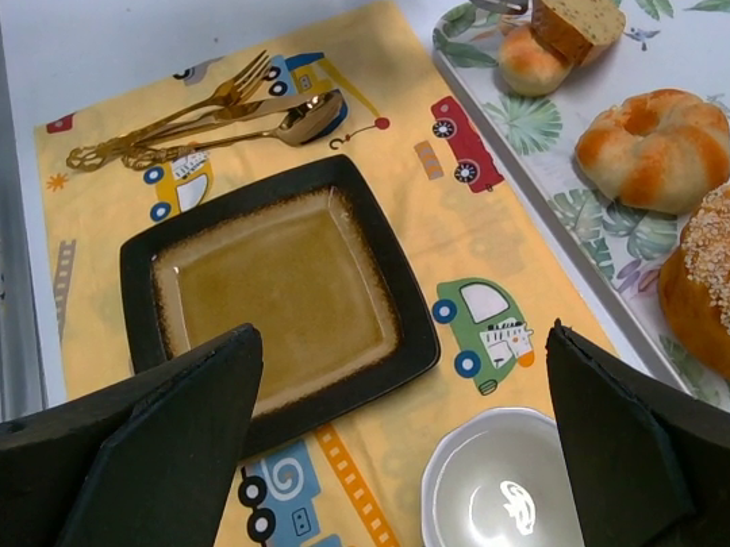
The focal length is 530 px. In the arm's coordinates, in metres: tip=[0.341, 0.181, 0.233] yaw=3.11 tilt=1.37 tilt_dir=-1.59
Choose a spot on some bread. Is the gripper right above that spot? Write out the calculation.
Bread: at (656, 153)
Where the gripper would land: (432, 461)
Offset right in the picture ≈ 0.158 m
Offset up in the picture ≈ 0.197 m
Picture right, in the arm's axes = (cos(yaw), sin(yaw)) = (cos(3.11), sin(3.11)) = (-1.000, 0.032)
Picture up, in the arm's axes = (-sin(yaw), cos(yaw)) = (-0.032, -1.000)
Move = offset right × picture right + offset up × picture up = 0.158 × (-1.000, 0.032) + 0.197 × (-0.032, -1.000) = (-0.164, -0.192) m
New position = tip + move = (0.341, 0.181) + (-0.164, -0.192) = (0.177, -0.011) m
Distance to move = √((-0.164)² + (-0.192)²) = 0.253 m
Lined up (within 0.02 m)? 0.253 ≥ 0.02, so no
